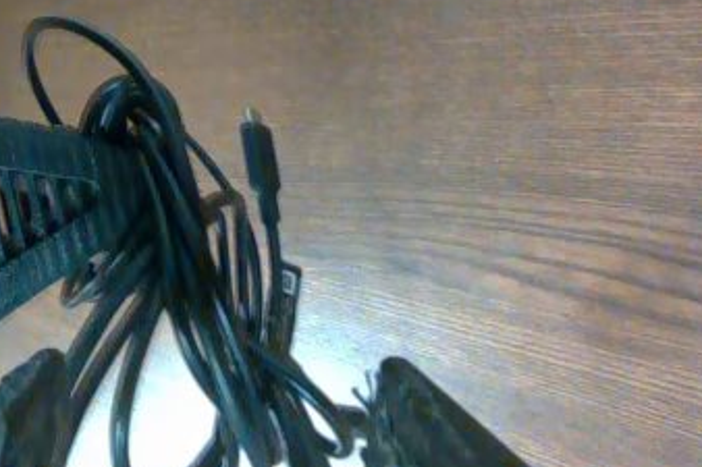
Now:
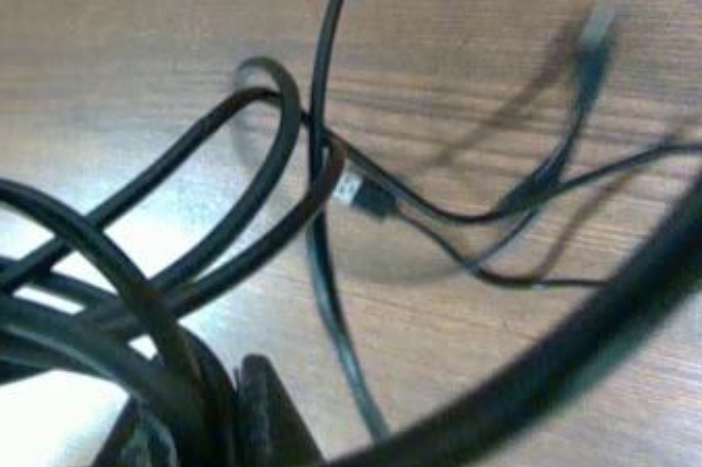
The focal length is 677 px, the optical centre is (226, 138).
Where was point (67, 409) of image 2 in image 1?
out of view
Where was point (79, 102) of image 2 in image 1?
[299, 225]
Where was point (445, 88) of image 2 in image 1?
out of view
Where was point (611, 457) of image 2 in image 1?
out of view
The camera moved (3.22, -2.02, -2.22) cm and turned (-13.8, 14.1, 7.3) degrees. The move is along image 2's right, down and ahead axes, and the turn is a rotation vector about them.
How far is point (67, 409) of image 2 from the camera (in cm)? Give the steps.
In image 1: out of view, so can't triangulate
Depth ≈ 44.7 cm
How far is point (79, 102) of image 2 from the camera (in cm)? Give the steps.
In image 1: (299, 225)
Lens distortion: small
Corrected for the turn = (299, 225) rotated by (13.8, -14.1, -7.3) degrees = (131, 61)
Shift in x = 131 − 79 = 52 px
Pixels from centre = 131 − 226 = -95 px
Depth = (focal length × move right − pixels from centre × move ahead) ÷ shift = (677 × 3.22 − (-95) × (-2.22)) ÷ 52 = (2179.94 − 210.9) ÷ 52 = 1969.04 ÷ 52 = 37.9 cm
